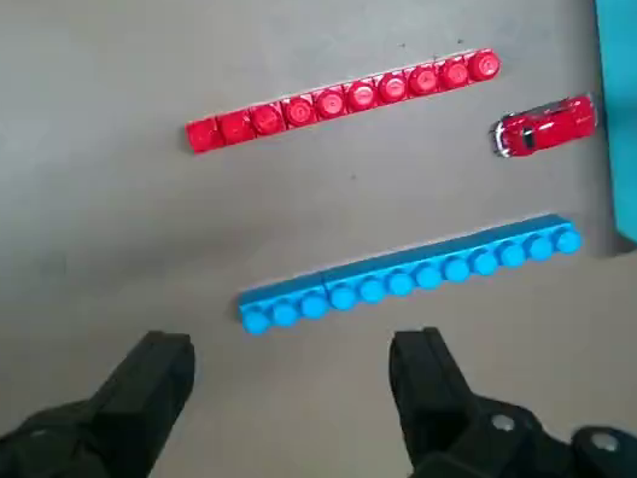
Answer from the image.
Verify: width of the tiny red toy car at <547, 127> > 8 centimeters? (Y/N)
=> N.
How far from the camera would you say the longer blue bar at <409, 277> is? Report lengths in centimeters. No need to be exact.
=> The longer blue bar at <409, 277> sits about 50 centimeters away.
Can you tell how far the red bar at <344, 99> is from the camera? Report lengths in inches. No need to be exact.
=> 18 inches from the camera.
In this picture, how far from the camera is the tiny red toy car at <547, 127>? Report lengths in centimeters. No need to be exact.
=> Somewhere near 49 centimeters.
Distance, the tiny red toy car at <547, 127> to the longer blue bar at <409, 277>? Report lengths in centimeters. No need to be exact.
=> Around 22 centimeters.
